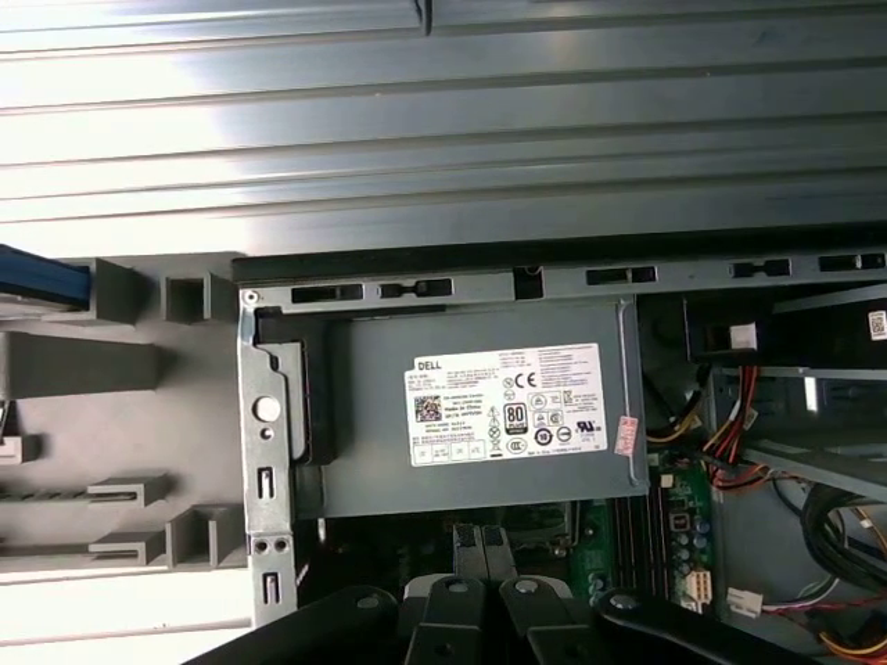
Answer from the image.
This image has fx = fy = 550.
Judging from the image, the white label at (x=519, y=402) is about 0.076m long.
The span of the white label at (x=519, y=402) from edge to edge is 0.042m.
